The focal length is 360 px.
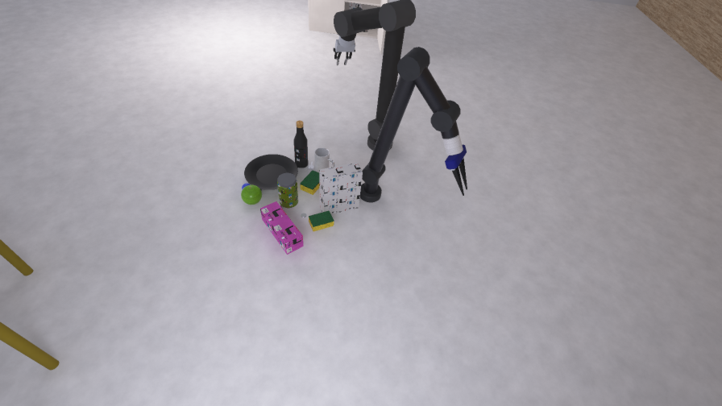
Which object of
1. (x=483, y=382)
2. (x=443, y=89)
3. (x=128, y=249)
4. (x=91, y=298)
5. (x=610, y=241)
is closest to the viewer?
(x=483, y=382)

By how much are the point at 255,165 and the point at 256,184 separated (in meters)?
0.123

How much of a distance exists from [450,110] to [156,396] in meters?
1.207

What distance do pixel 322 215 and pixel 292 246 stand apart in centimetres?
18.4

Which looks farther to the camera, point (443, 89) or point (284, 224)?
point (443, 89)

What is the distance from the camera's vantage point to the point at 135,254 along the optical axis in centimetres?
130.2

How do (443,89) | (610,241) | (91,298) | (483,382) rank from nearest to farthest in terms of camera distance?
(483,382)
(91,298)
(610,241)
(443,89)

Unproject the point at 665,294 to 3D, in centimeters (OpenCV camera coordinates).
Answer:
(115.3, 34.7, 137.6)

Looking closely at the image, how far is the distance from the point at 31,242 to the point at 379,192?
1303mm

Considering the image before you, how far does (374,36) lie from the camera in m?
2.685

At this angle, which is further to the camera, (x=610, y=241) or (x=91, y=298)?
(x=610, y=241)

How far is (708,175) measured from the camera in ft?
6.244

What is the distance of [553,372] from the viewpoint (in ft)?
3.748

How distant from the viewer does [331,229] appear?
1.453 meters

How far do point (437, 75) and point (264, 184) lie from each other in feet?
4.725

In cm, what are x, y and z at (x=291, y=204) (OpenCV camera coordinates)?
(-28.6, 0.5, 148.8)

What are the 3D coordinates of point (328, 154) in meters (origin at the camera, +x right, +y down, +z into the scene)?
(-0.143, -0.214, 1.595)

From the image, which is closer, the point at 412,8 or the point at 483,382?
the point at 483,382

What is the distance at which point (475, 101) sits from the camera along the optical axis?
220.4 centimetres

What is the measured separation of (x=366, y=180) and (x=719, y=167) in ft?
6.485

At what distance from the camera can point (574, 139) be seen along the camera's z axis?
2020 mm

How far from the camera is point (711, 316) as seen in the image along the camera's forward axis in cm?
132.7

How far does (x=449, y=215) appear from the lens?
155.6cm
